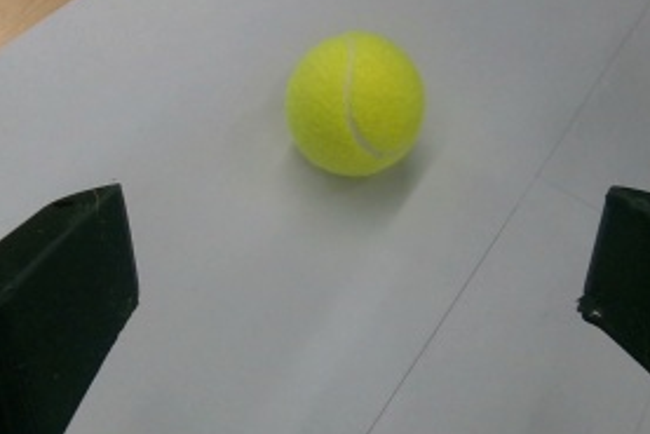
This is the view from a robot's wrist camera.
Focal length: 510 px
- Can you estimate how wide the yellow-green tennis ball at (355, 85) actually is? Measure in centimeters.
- Close to 6.1 centimeters.
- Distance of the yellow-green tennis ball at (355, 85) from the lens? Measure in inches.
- 8.5 inches, roughly.
